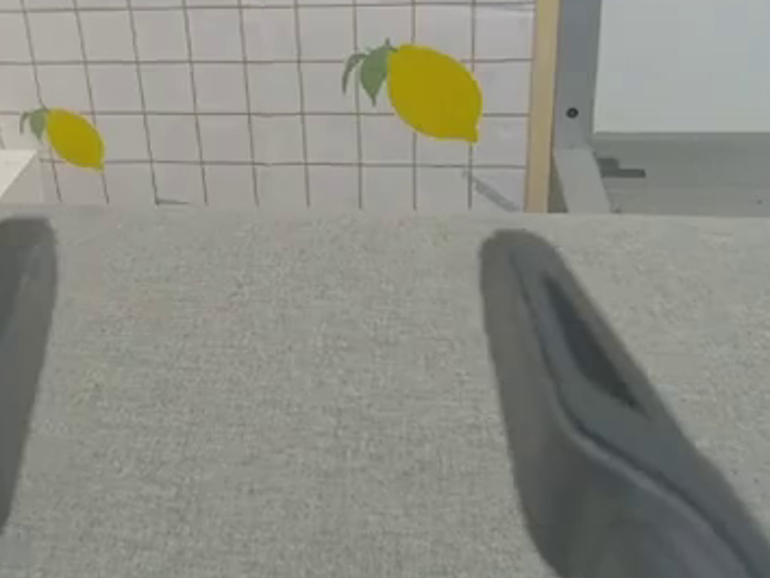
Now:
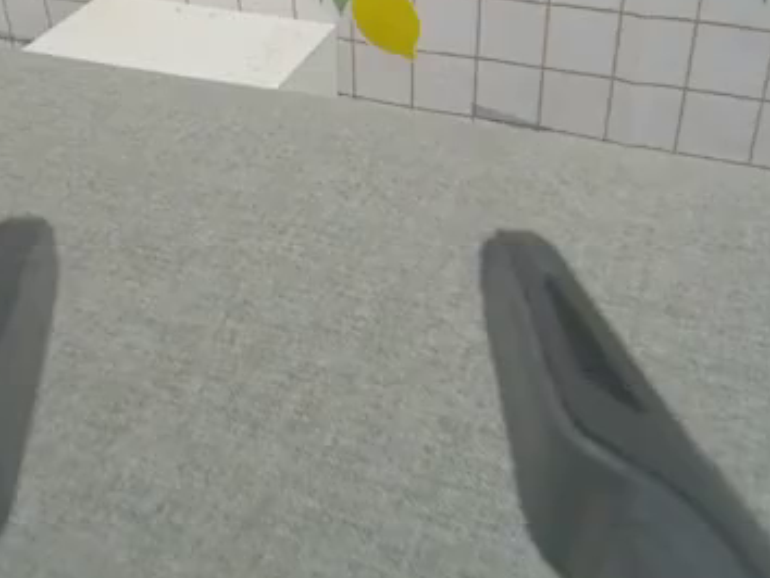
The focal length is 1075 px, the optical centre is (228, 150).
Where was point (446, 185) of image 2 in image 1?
[62, 242]
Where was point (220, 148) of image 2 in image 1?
out of view
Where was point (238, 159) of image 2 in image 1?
out of view
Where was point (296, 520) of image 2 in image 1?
out of view
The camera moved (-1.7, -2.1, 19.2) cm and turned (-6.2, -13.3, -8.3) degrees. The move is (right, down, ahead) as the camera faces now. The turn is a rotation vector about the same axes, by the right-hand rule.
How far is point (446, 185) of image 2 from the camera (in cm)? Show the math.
Same point in image 1: (62, 242)
Lens distortion: small
Without the rotation = (62, 242) rotated by (6.2, 13.3, 8.3) degrees = (310, 118)
Shift in x = 310 − 446 = -136 px
Pixels from centre = 310 − 228 = 82 px
Depth = (focal length × move right − pixels from centre × move ahead) ÷ shift = (1075 × (-1.7) − 82 × 19.2) ÷ (-136) = (-1827.5 − 1574.4) ÷ (-136) = -3401.9 ÷ (-136) = 25.0 cm
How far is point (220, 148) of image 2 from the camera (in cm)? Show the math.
Same point in image 1: out of view, so can't triangulate
Depth ≈ 26.8 cm
